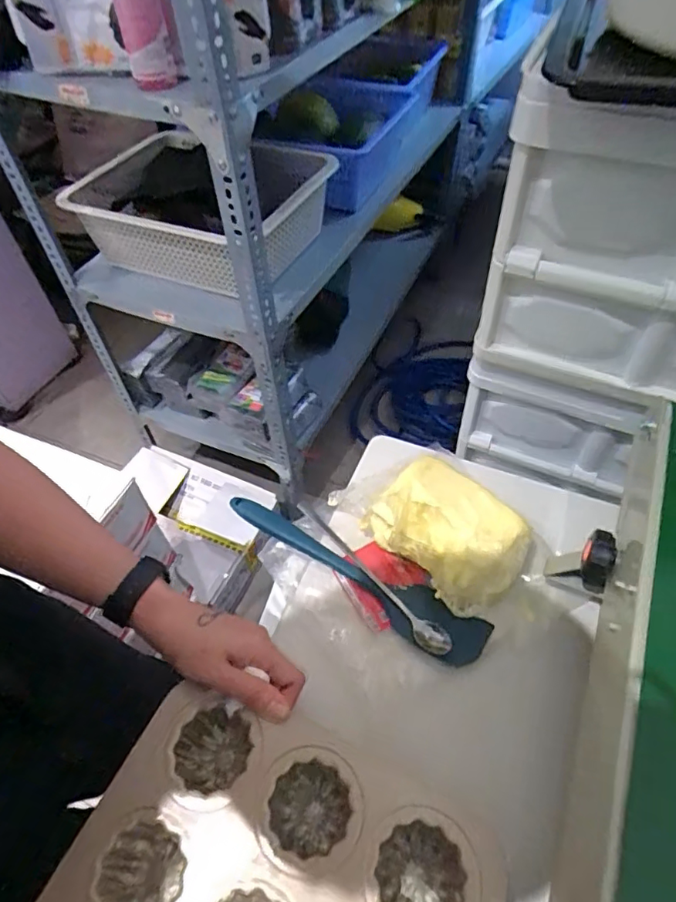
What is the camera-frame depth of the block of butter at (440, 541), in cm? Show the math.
Edge pixels: (392, 479), (510, 587)
True span parallel to the image plane ≈ 14.5 cm
Span in the image = √((510 - 392)² + (587 - 479)²) = 160 px
Focal length ≈ 530 px
Depth = focal length × true span / span in the image = 530 × 14.5 / 160 = 48.0 cm
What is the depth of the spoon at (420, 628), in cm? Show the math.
Edge pixels: (298, 507), (452, 649)
True span parallel to the image plane ≈ 19.3 cm
Span in the image = √((452 - 298)² + (649 - 507)²) = 209 px
Depth = focal length × true span / span in the image = 530 × 19.3 / 209 = 48.9 cm
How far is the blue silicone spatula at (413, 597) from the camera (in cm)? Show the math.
Edge pixels: (229, 502), (482, 652)
True span parallel to the image plane ≈ 27.0 cm
Span in the image = √((482 - 229)² + (652 - 502)²) = 294 px
Depth = focal length × true span / span in the image = 530 × 27.0 / 294 = 48.7 cm
